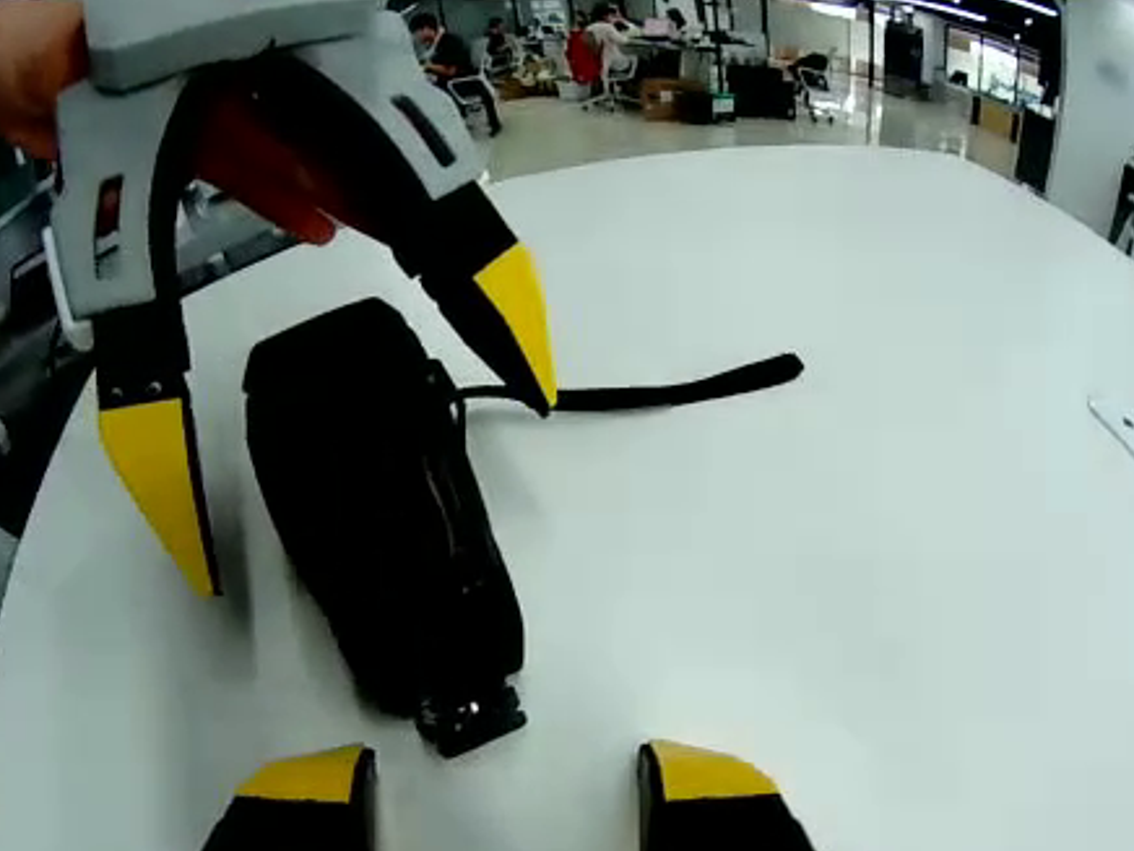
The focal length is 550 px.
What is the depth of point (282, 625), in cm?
16.8
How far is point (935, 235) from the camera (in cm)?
31.4
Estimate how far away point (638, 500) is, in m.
0.183
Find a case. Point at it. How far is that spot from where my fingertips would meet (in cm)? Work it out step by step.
Where the fingertips would meet: pixel (528, 740), depth ≈ 12.5 cm
Case: pixel (378, 500), depth ≈ 10.9 cm
Forward = object depth − fingertip depth = 10.9 − 12.5 = -1.6 cm
Right of the fingertips ≈ -3.1 cm
Down from the fingertips ≈ -5.9 cm
Distance = √(forward² + right² + down²) = √((-1.6)² + (-3.1)² + (-5.9)²) = 6.9 cm
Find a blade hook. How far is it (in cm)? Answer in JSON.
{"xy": [472, 719], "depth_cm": 12.7}
